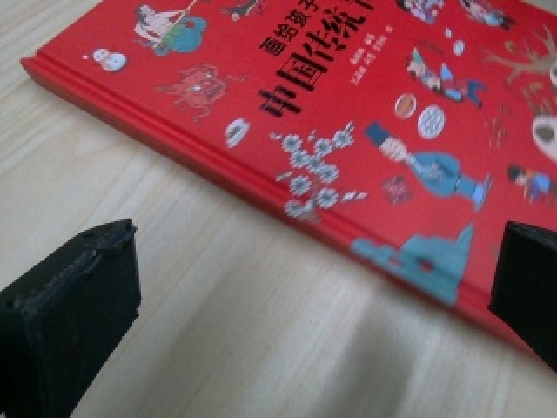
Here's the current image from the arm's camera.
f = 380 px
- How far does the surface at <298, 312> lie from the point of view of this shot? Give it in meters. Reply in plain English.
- The surface at <298, 312> lies at roughly 0.124 meters from the camera.
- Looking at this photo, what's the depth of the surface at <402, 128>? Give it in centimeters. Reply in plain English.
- The surface at <402, 128> has a depth from the camera of 15.1 centimeters.
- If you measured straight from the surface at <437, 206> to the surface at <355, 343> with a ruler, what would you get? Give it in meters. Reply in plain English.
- Going straight from the surface at <437, 206> to the surface at <355, 343> covers 0.057 meters.
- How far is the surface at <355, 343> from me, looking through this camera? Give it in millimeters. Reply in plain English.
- The distance between the lens and the surface at <355, 343> is 122 millimeters.
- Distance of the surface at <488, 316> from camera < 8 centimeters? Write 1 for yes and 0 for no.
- 0
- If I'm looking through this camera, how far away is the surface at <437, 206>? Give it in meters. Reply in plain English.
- From the viewpoint of this photo, the surface at <437, 206> is 0.136 meters away.
